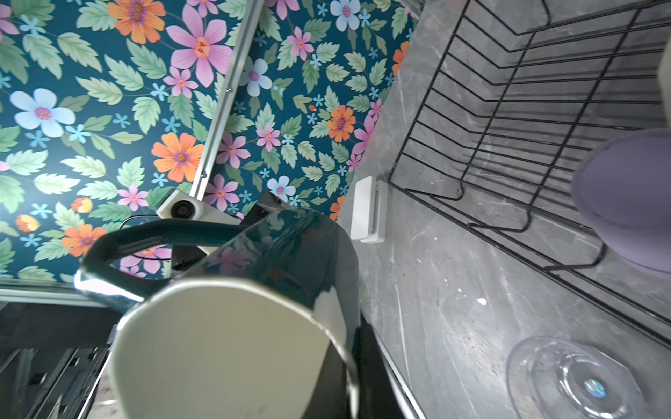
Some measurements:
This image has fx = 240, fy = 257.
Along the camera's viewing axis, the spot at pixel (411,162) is 53.3 cm out.
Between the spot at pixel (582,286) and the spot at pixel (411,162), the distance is 34.4 cm.
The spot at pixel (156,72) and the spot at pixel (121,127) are 14.5 cm apart.
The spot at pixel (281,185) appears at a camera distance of 73.5 cm.
